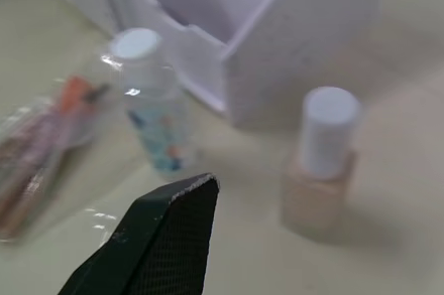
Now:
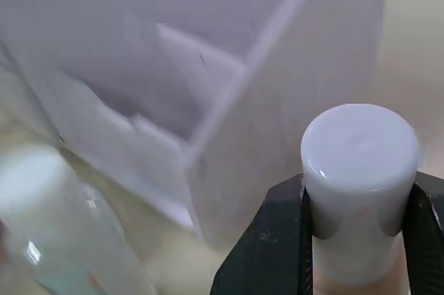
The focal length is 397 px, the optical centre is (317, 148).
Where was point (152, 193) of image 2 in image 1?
[194, 84]
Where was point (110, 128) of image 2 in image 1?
[168, 31]
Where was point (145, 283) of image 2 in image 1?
[191, 138]
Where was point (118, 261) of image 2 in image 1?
[179, 114]
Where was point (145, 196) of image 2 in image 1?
[188, 86]
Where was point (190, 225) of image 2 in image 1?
[220, 108]
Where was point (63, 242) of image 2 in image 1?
[152, 91]
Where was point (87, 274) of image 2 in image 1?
[161, 117]
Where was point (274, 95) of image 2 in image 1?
[290, 18]
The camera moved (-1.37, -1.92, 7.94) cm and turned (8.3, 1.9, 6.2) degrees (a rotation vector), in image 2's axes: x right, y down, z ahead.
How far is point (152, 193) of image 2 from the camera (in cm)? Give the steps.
In image 1: (194, 84)
Lens distortion: small
Corrected for the turn = (194, 84) rotated by (-8.3, -1.9, -6.2) degrees = (178, 156)
Shift in y = 156 - 193 = -37 px
Pixels from centre = 156 - 148 = 8 px
Depth = (focal length × move down - pixels from centre × move ahead) / shift = (397 × (-1.92) - 8 × 7.94) / (-37) = (-762.24 - 63.52) / (-37) = -825.76 / (-37) = 22.3 cm
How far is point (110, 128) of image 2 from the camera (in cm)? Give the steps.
In image 1: (168, 31)
Lens distortion: small
Corrected for the turn = (168, 31) rotated by (-8.3, -1.9, -6.2) degrees = (149, 107)
Shift in x = 149 - 110 = 39 px
Pixels from centre = 149 - 317 = -168 px
Depth = (focal length × move right - pixels from centre × move ahead) / shift = (397 × (-1.37) - (-168) × 7.94) / 39 = (-543.89 - (-1333.92)) / 39 = 790.03 / 39 = 20.3 cm
